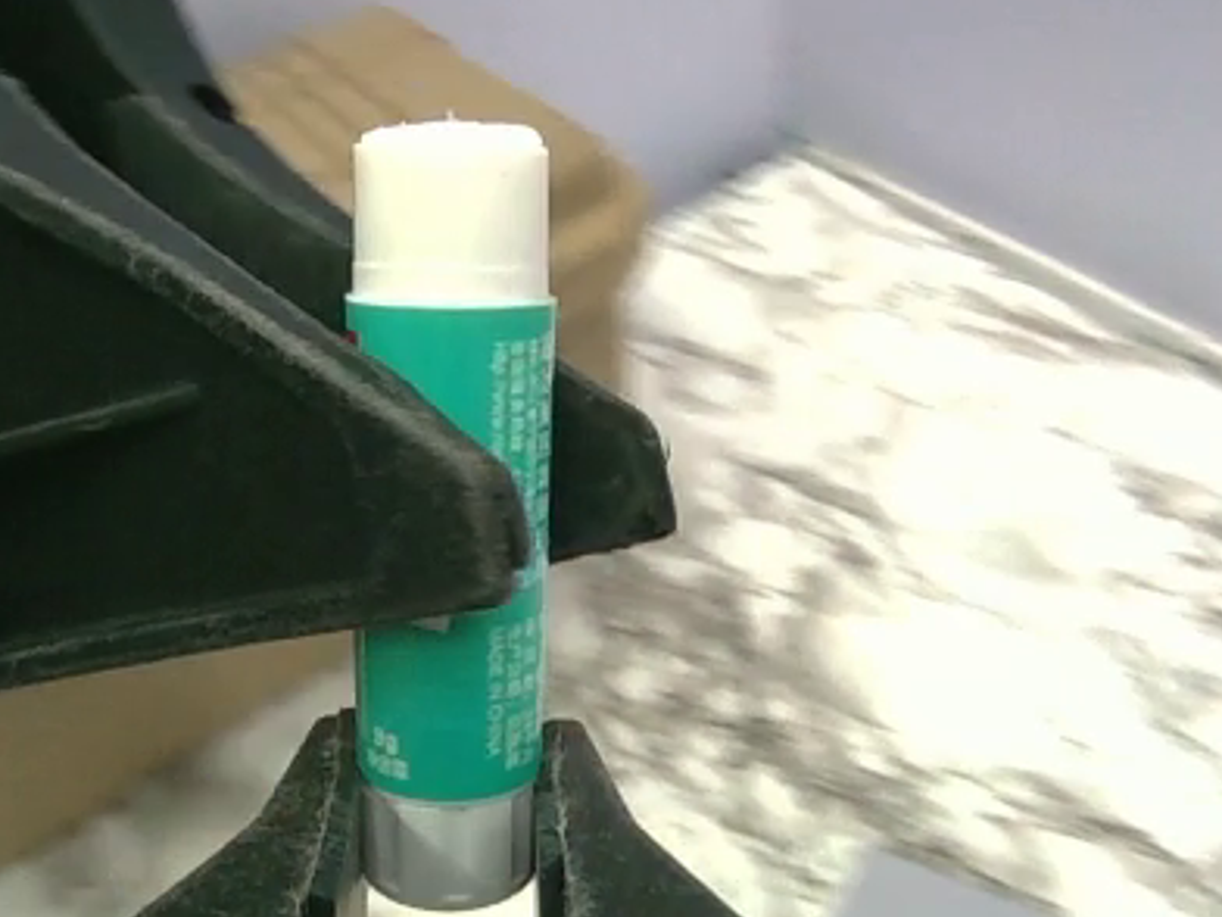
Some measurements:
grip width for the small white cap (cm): 1.7
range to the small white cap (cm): 10.7
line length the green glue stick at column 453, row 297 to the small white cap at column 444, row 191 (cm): 0.9
